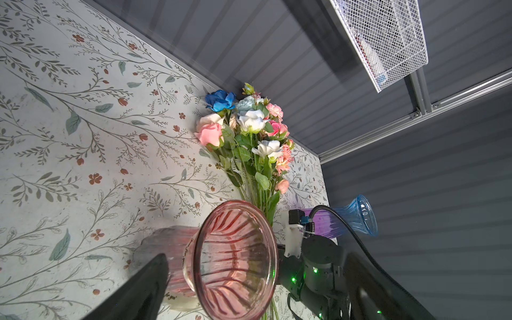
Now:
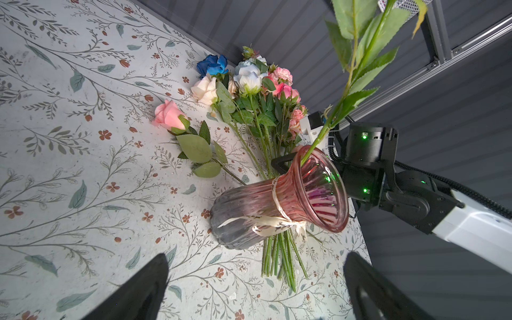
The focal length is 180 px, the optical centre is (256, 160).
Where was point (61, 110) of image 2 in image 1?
[53, 154]
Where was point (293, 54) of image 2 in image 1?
[289, 92]
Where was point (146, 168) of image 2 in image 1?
[133, 212]
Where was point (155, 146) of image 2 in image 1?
[144, 188]
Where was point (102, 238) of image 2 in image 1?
[80, 291]
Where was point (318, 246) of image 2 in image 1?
hidden
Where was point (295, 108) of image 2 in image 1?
[283, 143]
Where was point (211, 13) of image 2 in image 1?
[213, 51]
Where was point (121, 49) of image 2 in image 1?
[120, 87]
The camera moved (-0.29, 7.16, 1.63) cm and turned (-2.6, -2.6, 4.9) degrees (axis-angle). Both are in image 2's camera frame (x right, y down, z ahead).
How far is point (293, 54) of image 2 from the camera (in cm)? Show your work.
In image 1: (289, 92)
Lens distortion: small, but non-square pixels can throw off triangulation
Depth by eye ~ 60.2 cm
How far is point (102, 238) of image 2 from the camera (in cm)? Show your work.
In image 1: (80, 291)
Lens distortion: small, but non-square pixels can throw off triangulation
Depth by eye ~ 23.1 cm
